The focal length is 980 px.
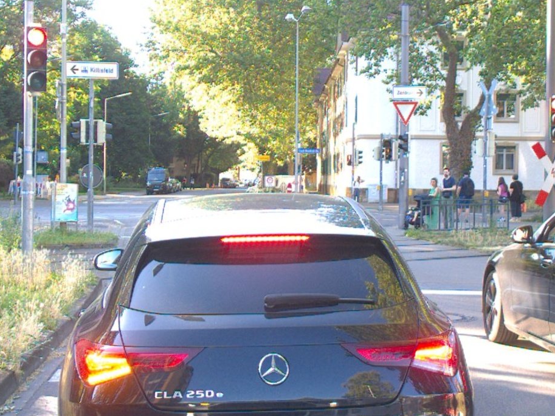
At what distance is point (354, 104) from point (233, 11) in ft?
31.8

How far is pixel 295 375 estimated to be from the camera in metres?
3.51

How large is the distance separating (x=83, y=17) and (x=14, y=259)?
5575cm

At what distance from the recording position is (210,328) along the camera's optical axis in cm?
364

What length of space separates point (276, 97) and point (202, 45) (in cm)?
657

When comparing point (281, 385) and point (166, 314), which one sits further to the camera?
point (166, 314)

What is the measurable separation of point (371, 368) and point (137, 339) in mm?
864

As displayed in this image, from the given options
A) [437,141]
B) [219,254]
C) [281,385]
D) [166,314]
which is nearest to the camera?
[281,385]

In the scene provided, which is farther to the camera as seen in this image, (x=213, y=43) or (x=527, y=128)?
(x=213, y=43)

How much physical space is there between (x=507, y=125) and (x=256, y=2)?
60.0ft

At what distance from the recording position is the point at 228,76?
2477 inches

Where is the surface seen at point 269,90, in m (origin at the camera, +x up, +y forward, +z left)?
(7.08, 62.04, 0.52)

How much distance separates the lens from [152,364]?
146 inches

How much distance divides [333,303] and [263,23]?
2377 inches

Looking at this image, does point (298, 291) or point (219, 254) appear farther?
point (219, 254)

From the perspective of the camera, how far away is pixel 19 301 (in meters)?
10.4

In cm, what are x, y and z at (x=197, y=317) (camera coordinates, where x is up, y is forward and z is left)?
(-40, 374, 30)

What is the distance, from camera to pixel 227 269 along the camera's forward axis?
3974 mm

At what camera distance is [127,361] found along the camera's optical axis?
3676mm

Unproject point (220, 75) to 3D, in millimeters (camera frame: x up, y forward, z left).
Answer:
(8186, 63135, 3662)

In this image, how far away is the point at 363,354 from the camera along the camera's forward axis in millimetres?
3563

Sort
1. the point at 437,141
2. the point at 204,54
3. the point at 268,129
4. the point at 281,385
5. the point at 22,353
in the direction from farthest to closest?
the point at 204,54, the point at 268,129, the point at 437,141, the point at 22,353, the point at 281,385

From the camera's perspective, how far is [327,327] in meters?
3.68
